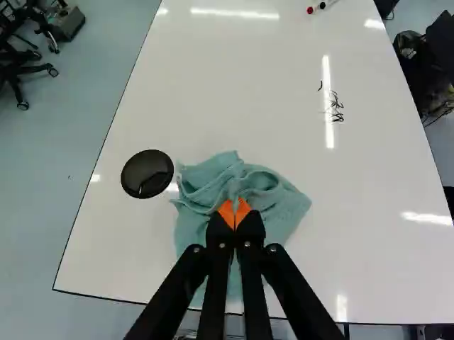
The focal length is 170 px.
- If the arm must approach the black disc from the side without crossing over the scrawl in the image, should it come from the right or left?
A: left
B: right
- A
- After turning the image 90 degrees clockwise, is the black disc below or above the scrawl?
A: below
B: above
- B
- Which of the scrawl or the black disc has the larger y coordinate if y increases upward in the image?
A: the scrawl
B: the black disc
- A
